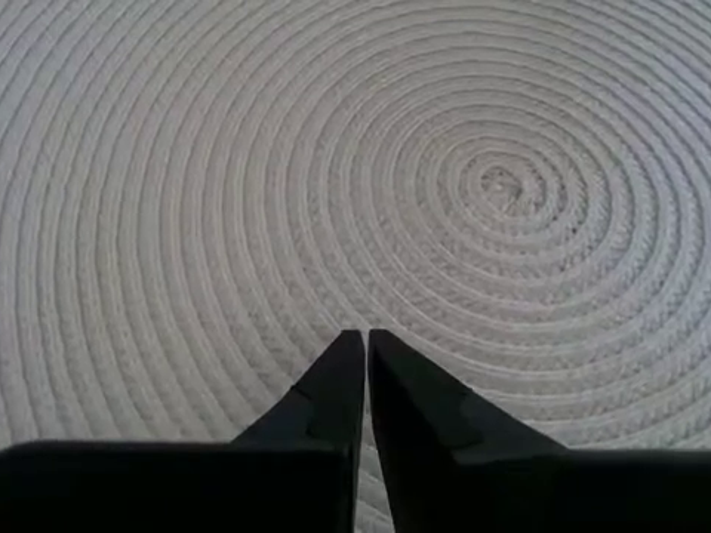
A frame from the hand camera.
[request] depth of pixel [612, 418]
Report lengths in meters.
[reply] 0.114 meters
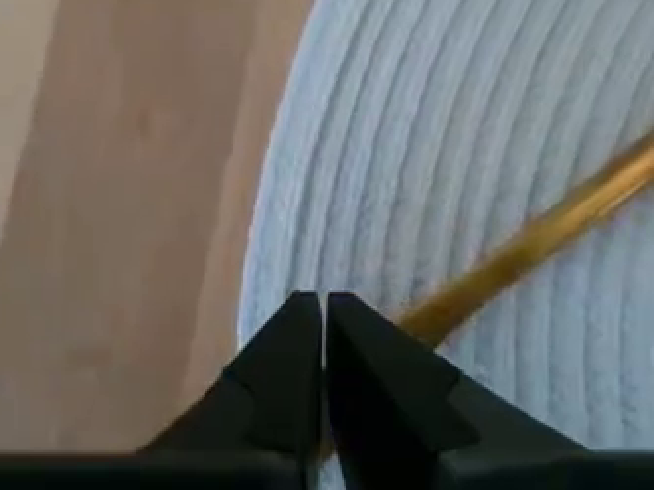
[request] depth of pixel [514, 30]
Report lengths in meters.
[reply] 0.115 meters
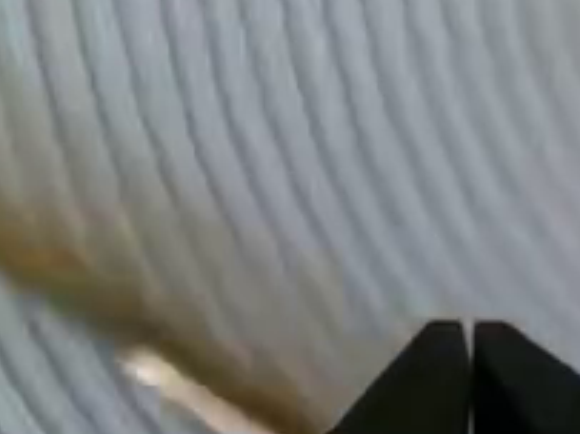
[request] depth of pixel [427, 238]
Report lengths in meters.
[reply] 0.129 meters
